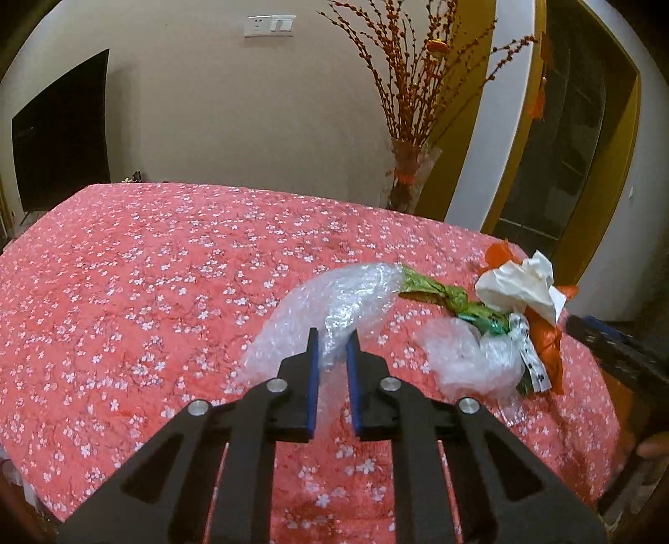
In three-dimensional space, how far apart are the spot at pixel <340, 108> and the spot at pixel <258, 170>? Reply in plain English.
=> Going straight from the spot at pixel <340, 108> to the spot at pixel <258, 170> covers 375 mm.
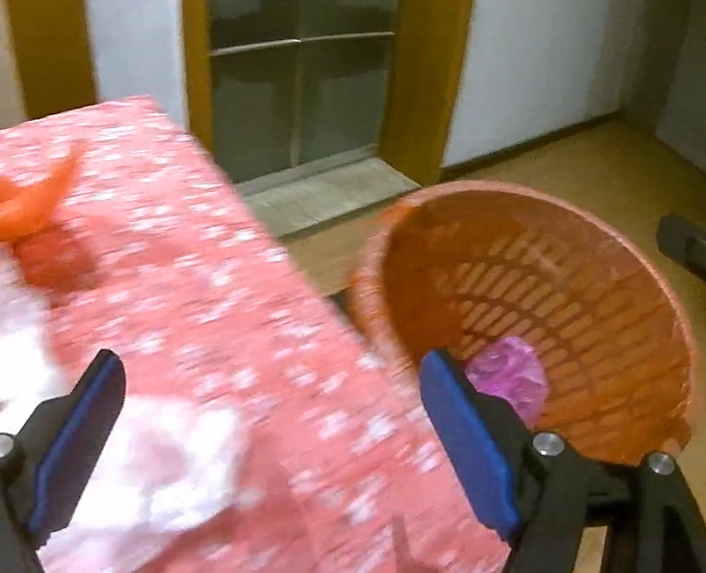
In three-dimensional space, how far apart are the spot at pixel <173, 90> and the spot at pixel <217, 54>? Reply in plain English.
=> Going straight from the spot at pixel <173, 90> to the spot at pixel <217, 54> covers 388 mm.
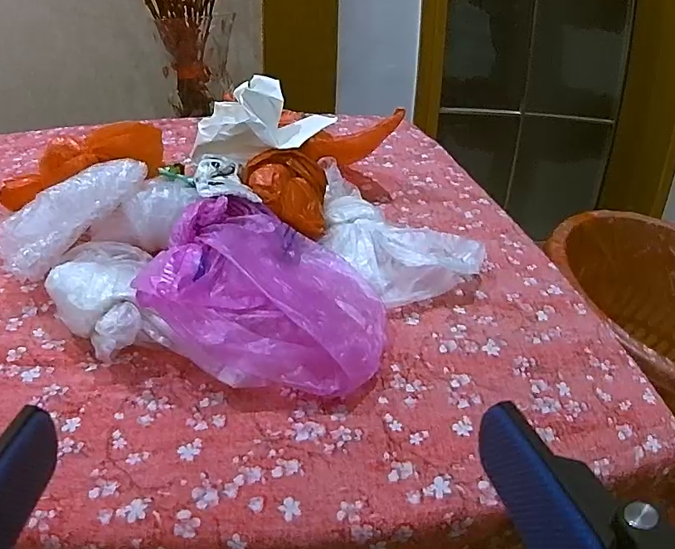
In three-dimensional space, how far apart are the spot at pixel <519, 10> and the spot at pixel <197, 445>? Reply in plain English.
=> Going straight from the spot at pixel <519, 10> to the spot at pixel <197, 445> covers 1606 mm.
